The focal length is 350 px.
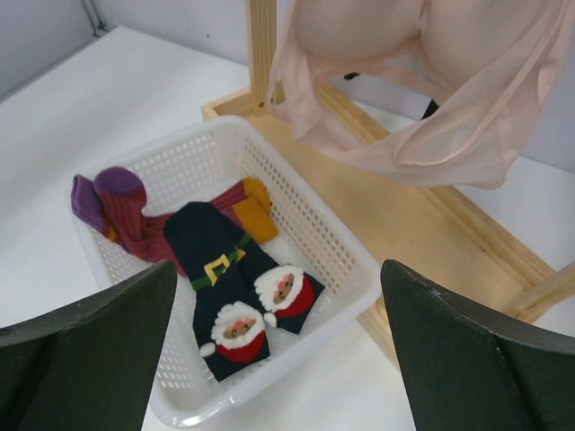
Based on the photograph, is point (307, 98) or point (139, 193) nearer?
point (307, 98)

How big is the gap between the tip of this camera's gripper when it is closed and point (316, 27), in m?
0.20

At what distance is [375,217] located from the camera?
54.2cm

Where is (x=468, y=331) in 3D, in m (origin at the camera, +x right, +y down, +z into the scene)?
(0.041, 0.026, 0.080)

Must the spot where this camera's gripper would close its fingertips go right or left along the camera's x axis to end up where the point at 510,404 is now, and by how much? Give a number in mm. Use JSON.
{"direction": "right", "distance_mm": 46}

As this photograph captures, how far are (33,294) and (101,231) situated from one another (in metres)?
0.15

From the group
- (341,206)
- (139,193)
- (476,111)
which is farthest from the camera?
(341,206)

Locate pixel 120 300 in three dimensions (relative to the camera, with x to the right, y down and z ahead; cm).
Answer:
(-4.6, 2.3, 9.8)

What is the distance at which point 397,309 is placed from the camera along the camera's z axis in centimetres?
12.9

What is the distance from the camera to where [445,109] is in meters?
0.27

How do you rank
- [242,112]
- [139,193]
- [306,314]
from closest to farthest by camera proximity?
[306,314], [139,193], [242,112]

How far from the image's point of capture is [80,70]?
75.9 cm

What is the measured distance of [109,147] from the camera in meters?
0.63

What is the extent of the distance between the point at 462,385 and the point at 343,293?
14.27 inches

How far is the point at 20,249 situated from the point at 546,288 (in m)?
0.65

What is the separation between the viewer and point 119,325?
0.10 meters

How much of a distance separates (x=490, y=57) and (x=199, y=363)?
0.42 meters

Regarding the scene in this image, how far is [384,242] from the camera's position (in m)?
0.52

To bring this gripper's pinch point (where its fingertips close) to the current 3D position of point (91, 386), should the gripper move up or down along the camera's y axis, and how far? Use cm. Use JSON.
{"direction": "down", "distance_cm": 2.0}

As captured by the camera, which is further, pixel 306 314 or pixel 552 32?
pixel 306 314

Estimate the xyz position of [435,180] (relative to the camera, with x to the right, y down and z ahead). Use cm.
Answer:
(13.1, -3.3, 31.1)

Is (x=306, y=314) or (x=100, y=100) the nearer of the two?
(x=306, y=314)

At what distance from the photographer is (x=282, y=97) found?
0.68m

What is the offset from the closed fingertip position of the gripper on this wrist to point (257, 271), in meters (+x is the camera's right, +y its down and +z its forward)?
(-0.037, 0.051, 0.325)

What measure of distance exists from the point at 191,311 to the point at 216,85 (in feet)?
1.60

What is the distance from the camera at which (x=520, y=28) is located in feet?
0.73

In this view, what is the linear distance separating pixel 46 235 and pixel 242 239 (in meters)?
0.30
